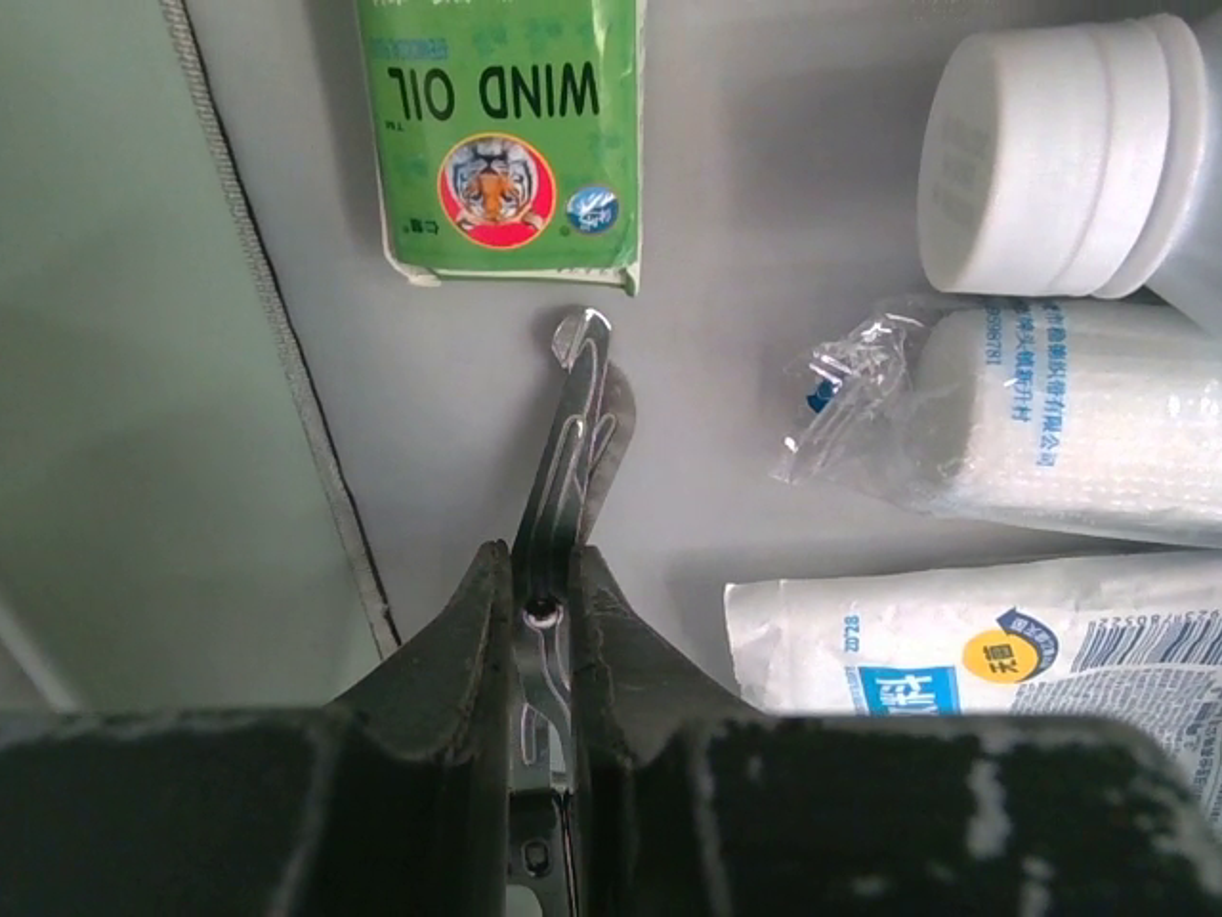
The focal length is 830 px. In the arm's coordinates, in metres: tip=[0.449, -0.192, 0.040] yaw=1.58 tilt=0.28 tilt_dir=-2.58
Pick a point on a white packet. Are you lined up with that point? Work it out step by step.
White packet: pixel (1175, 640)
Going straight down, the gripper lands at: (554, 507)
Offset right in the image: about 0.112 m
Offset up in the image: about -0.007 m
Image right, in the arm's axes = (cos(yaw), sin(yaw)) = (cos(1.58), sin(1.58)) = (-0.009, 1.000)
Image up, in the arm's axes = (-sin(yaw), cos(yaw)) = (-1.000, -0.009)
Move = offset right * image right + offset up * image up = 0.112 * (-0.009, 1.000) + (-0.007) * (-1.000, -0.009) = (0.006, 0.112) m
Goal = tip + move = (0.449, -0.192) + (0.006, 0.112) = (0.455, -0.080) m
Length of the move = sqrt(0.006^2 + 0.112^2) = 0.112 m
Lined up (within 0.02 m)? 0.112 >= 0.02, so no
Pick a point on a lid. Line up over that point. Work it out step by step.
Lid: pixel (1051, 109)
Going straight down, the gripper lands at: (554, 507)
Offset right in the image: about 0.055 m
Offset up in the image: about 0.083 m
Image right, in the arm's axes = (cos(yaw), sin(yaw)) = (cos(1.58), sin(1.58)) = (-0.009, 1.000)
Image up, in the arm's axes = (-sin(yaw), cos(yaw)) = (-1.000, -0.009)
Move = offset right * image right + offset up * image up = 0.055 * (-0.009, 1.000) + 0.083 * (-1.000, -0.009) = (-0.083, 0.054) m
Goal = tip + move = (0.449, -0.192) + (-0.083, 0.054) = (0.366, -0.138) m
Length of the move = sqrt((-0.083)^2 + 0.054^2) = 0.099 m
Already lined up (within 0.02 m)? 0.099 >= 0.02, so no
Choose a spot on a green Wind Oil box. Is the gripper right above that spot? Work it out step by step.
Green Wind Oil box: pixel (505, 77)
Going straight down, the gripper lands at: (554, 507)
Offset right in the image: about -0.002 m
Offset up in the image: about 0.083 m
Image right, in the arm's axes = (cos(yaw), sin(yaw)) = (cos(1.58), sin(1.58)) = (-0.009, 1.000)
Image up, in the arm's axes = (-sin(yaw), cos(yaw)) = (-1.000, -0.009)
Move = offset right * image right + offset up * image up = -0.002 * (-0.009, 1.000) + 0.083 * (-1.000, -0.009) = (-0.083, -0.003) m
Goal = tip + move = (0.449, -0.192) + (-0.083, -0.003) = (0.366, -0.195) m
Length of the move = sqrt((-0.083)^2 + (-0.003)^2) = 0.083 m
Lined up (within 0.02 m)? 0.083 >= 0.02, so no
